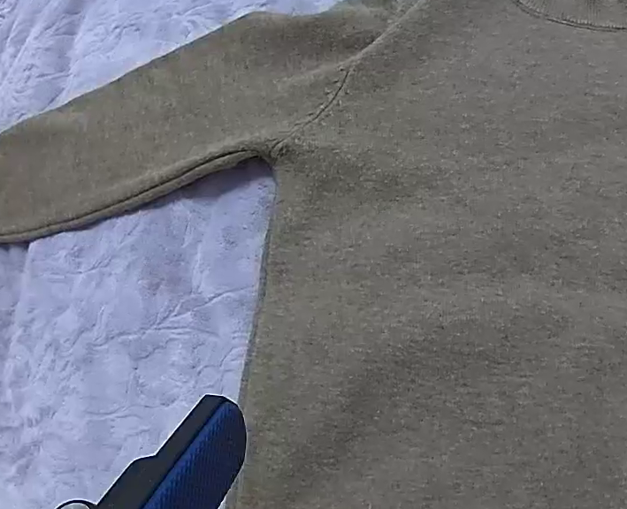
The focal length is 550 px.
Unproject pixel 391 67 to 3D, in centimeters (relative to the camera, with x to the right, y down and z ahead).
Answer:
(4.9, -12.8, 35.7)

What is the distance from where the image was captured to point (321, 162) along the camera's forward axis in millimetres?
347

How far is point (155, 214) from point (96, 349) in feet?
0.343

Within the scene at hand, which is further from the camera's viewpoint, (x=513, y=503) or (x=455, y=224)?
(x=455, y=224)

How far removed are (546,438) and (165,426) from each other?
229 mm

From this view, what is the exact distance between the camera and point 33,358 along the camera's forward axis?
0.377m

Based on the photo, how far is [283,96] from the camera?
37.9cm

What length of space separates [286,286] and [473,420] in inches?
5.44

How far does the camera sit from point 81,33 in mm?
489

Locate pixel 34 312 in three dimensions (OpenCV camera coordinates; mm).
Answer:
(-227, 45, 393)

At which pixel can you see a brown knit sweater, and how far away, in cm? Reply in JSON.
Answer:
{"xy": [553, 223], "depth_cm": 29.4}

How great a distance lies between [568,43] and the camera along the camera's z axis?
335 millimetres

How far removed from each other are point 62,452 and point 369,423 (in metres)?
0.223

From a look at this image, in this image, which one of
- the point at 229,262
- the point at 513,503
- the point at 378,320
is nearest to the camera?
the point at 513,503

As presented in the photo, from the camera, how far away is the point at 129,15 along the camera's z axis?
475 millimetres

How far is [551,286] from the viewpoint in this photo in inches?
11.09

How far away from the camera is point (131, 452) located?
328 millimetres

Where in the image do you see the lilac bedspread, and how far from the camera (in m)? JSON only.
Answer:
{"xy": [66, 330], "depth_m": 0.376}

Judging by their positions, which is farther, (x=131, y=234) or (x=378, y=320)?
(x=131, y=234)
